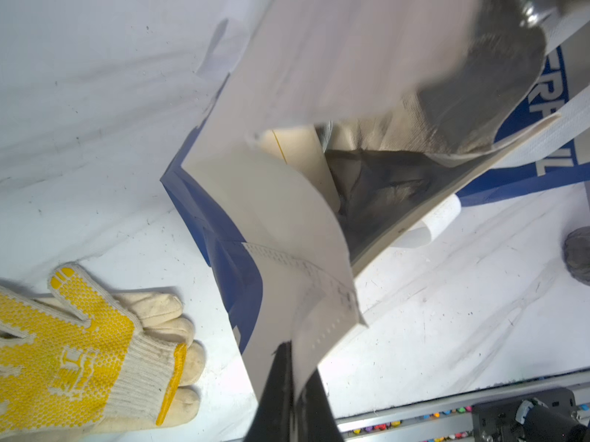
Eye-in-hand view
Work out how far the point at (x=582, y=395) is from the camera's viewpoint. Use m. Approximately 0.42 m.
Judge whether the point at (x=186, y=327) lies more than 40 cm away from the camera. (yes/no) No.
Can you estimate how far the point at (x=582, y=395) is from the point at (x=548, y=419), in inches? approx 7 in
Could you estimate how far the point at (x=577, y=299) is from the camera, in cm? I'd say 45 cm.
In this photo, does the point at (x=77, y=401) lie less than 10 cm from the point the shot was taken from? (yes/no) No.
